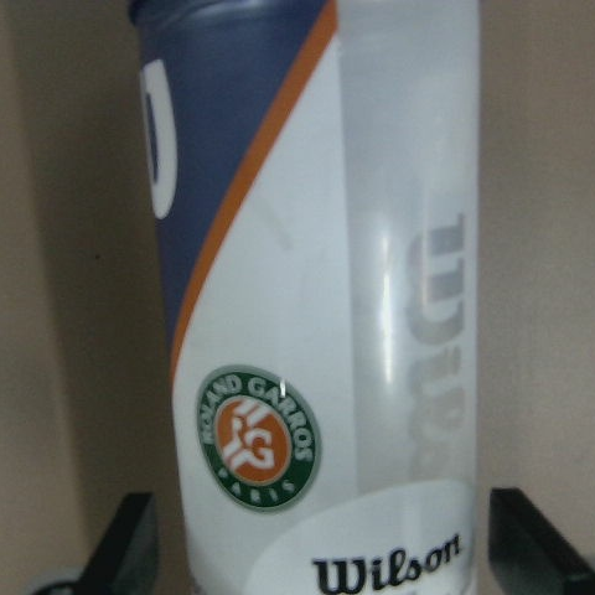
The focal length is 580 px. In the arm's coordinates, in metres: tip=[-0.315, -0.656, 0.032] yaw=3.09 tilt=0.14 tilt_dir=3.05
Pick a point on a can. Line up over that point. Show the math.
Can: at (311, 127)
Where the gripper would land: (301, 466)
Offset right in the picture ≈ -0.010 m
Offset up in the picture ≈ 0.094 m
Picture right, in the arm's axes = (cos(yaw), sin(yaw)) = (cos(3.09), sin(3.09)) = (-0.999, 0.052)
Picture up, in the arm's axes = (-sin(yaw), cos(yaw)) = (-0.052, -0.999)
Move = offset right × picture right + offset up × picture up = -0.010 × (-0.999, 0.052) + 0.094 × (-0.052, -0.999) = (0.005, -0.094) m
Goal = tip + move = (-0.315, -0.656) + (0.005, -0.094) = (-0.310, -0.750) m
Distance to move = √(0.005² + (-0.094)²) = 0.094 m
Lined up before the move (within 0.02 m)? 0.094 ≥ 0.02, so no
